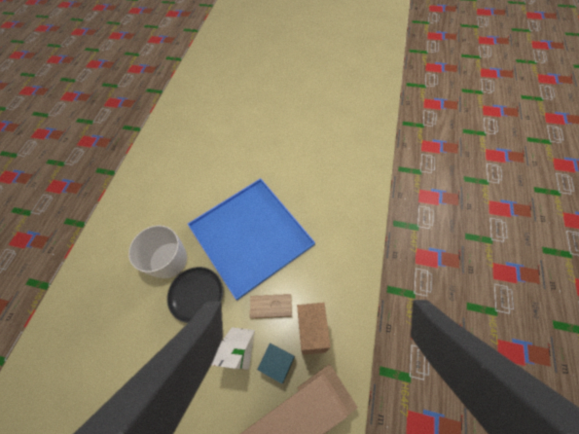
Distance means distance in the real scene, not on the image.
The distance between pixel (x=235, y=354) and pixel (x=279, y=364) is 7.4 cm.
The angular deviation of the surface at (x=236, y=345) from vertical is 30 deg.
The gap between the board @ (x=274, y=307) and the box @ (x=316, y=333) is 1.2 cm.
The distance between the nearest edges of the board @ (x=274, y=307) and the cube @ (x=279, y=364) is 4.6 cm.
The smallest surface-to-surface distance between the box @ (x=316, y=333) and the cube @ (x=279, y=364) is 1.2 cm.
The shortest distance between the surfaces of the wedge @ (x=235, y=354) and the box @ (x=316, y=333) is 8.0 cm.
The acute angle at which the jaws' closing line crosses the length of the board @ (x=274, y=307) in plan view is 2 deg.
